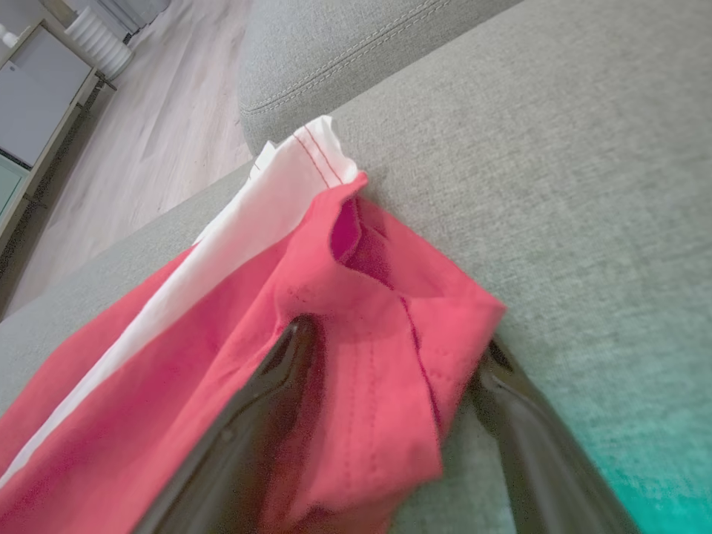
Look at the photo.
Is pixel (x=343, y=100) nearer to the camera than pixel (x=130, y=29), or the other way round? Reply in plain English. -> Of pixel (x=130, y=29) and pixel (x=343, y=100), the camera is closer to pixel (x=343, y=100).
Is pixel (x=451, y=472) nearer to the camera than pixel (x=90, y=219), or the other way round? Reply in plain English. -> Of pixel (x=90, y=219) and pixel (x=451, y=472), the camera is closer to pixel (x=451, y=472).
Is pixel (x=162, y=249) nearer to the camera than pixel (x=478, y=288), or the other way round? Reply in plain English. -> Of pixel (x=478, y=288) and pixel (x=162, y=249), the camera is closer to pixel (x=478, y=288).
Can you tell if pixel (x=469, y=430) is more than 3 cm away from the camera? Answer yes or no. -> yes
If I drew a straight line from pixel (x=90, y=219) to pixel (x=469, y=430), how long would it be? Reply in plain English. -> Pixel (x=90, y=219) and pixel (x=469, y=430) are 185.5 cm apart.
